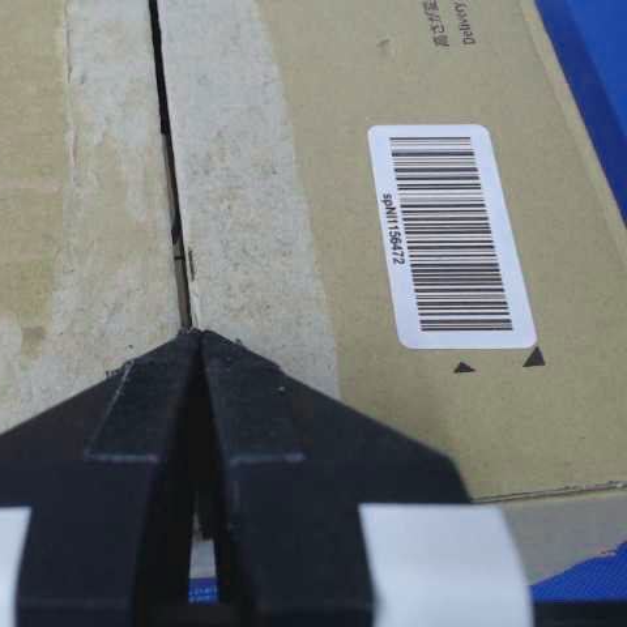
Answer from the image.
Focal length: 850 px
Q: Width of the barcode label please. Answer in inches.
A: 1.1 inches
Q: Estimate the camera's range to the barcode label. Answer in inches.
A: 7.2 inches
